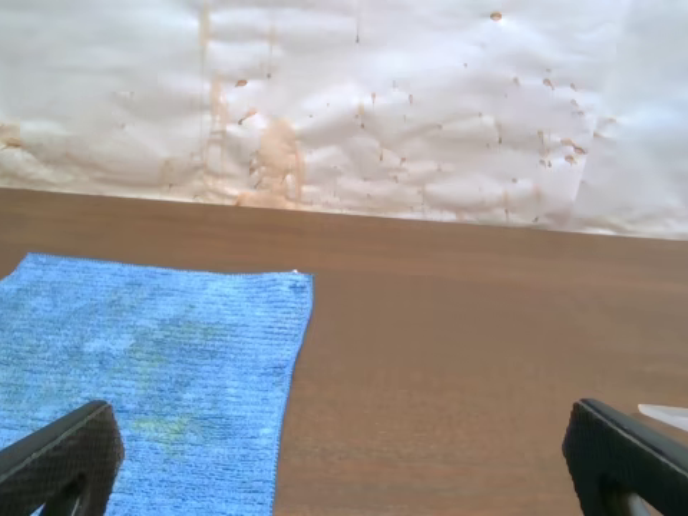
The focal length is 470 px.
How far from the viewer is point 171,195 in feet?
2.069

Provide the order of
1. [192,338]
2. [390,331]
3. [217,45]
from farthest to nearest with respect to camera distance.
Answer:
[217,45], [390,331], [192,338]

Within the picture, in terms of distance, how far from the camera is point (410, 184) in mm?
615

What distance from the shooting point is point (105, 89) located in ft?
1.868

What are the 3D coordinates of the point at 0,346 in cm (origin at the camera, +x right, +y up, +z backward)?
(-26.8, -6.9, -35.2)

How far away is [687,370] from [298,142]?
1.537 feet

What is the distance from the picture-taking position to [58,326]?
377 mm

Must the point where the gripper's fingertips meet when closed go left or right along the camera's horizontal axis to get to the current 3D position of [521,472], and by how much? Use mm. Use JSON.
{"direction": "right", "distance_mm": 114}

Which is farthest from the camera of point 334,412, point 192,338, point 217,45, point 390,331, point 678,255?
point 678,255

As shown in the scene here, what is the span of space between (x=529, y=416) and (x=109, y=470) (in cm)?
31.0

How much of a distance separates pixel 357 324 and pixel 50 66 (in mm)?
498

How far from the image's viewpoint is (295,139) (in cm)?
59.4

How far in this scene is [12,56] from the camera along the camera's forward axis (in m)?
0.556

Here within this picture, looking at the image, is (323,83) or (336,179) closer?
(323,83)

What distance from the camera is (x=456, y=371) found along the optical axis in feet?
1.222

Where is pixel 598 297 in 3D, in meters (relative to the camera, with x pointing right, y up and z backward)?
(0.264, -0.041, -0.488)

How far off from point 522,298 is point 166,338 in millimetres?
341

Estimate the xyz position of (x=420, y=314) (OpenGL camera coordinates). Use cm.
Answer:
(7.1, -5.3, -43.7)

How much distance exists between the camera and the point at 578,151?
590 mm

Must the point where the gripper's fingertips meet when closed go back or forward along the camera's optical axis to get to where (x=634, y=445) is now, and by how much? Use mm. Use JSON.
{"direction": "back", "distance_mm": 22}

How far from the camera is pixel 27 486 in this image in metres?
0.072

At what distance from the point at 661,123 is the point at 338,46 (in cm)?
40.5

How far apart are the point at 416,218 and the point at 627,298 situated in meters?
0.263

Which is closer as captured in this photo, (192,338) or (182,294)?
(192,338)

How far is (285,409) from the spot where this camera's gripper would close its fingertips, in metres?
0.241

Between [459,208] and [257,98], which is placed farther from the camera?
[459,208]

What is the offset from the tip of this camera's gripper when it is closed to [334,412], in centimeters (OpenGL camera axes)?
(-0.4, -7.2, -22.9)
